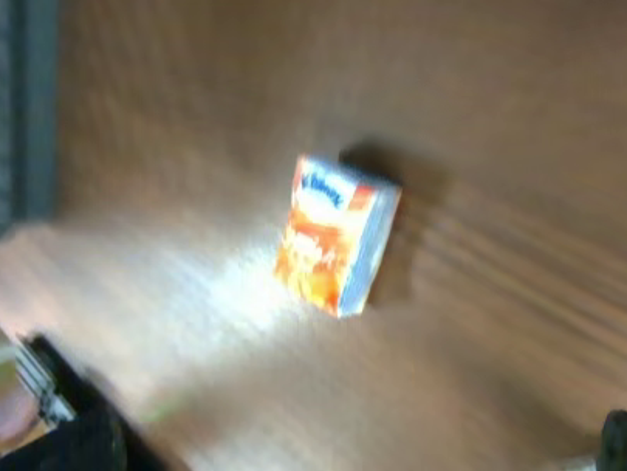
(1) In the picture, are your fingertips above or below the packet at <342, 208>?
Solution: Below.
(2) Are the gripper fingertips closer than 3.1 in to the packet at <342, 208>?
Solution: No.
